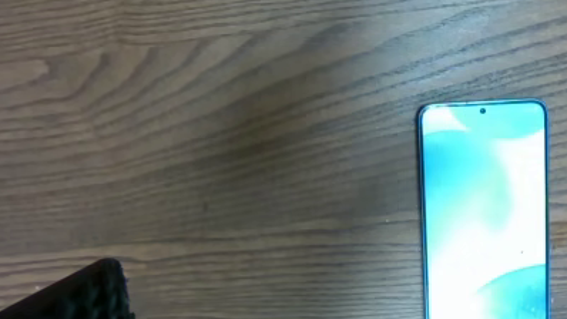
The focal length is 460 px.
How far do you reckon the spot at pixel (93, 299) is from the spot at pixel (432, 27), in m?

About 0.231 metres.

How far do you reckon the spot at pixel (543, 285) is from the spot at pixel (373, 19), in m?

About 0.191 metres.

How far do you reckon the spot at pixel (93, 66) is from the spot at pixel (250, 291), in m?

About 0.172 metres.

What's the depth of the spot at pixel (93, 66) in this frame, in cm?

30.1 centimetres from the camera.

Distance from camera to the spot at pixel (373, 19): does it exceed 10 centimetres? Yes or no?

yes

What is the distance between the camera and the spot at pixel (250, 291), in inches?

About 12.2 inches from the camera.

